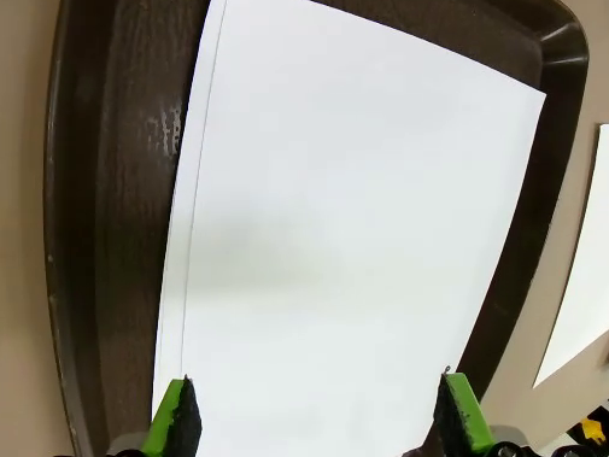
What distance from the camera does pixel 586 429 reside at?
2098mm

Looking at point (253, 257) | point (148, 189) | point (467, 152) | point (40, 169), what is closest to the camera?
point (40, 169)

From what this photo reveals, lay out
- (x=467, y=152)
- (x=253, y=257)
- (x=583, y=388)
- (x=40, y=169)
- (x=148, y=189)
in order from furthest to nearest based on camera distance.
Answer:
(x=583, y=388) > (x=467, y=152) > (x=253, y=257) > (x=148, y=189) > (x=40, y=169)

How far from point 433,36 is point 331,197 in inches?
3.92

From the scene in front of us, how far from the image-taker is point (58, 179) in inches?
5.41

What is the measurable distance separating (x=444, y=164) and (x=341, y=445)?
207 millimetres

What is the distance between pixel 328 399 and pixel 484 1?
25.8 centimetres

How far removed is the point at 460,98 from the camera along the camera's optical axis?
0.736ft

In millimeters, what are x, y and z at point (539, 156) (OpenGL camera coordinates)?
(157, 51, -260)

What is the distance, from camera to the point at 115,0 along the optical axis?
136mm

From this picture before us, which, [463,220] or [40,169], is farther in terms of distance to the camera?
[463,220]

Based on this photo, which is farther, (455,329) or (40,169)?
(455,329)

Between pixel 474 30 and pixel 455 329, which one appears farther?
pixel 455 329

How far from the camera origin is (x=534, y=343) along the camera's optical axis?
1.268 ft

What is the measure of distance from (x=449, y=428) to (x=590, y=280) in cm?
39.5

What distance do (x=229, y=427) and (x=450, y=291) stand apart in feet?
0.547

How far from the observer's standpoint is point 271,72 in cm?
17.4

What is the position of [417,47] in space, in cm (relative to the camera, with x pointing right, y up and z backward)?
(5.6, 9.2, -20.1)

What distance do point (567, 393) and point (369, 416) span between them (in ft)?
1.389

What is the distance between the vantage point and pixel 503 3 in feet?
0.692

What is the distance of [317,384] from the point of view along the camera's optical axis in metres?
0.250

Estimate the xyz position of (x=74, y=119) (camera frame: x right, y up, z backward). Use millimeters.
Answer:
(-83, 41, -140)

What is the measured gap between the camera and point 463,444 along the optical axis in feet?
0.331
